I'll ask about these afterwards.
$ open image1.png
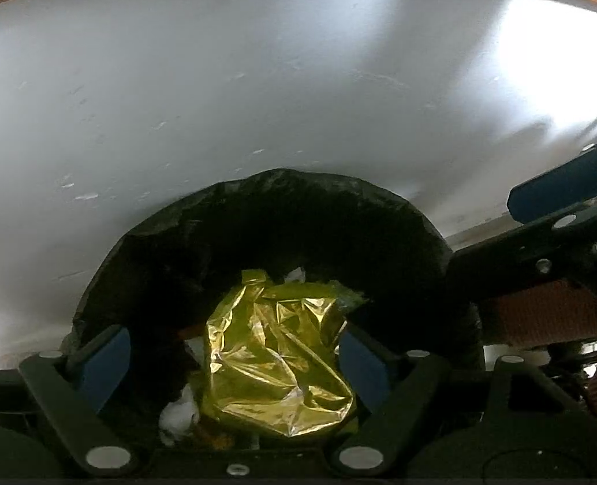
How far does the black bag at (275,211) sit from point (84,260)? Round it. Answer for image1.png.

Roughly 15 centimetres

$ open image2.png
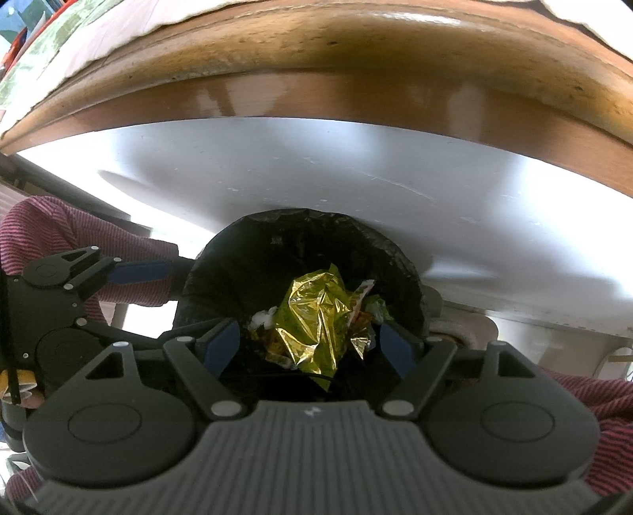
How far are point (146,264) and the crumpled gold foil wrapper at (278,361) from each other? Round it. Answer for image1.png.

Roughly 14 centimetres

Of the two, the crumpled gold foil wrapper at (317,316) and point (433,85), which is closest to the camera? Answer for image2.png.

Point (433,85)

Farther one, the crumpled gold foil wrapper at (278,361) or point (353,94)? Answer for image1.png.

The crumpled gold foil wrapper at (278,361)

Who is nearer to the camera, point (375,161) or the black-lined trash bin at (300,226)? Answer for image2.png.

Point (375,161)

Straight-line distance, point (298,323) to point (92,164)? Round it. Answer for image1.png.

Roughly 20 centimetres

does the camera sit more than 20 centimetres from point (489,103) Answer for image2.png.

No

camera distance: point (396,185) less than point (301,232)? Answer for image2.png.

Yes

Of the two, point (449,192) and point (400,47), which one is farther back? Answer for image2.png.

Point (449,192)

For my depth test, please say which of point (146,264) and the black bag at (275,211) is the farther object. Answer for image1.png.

The black bag at (275,211)

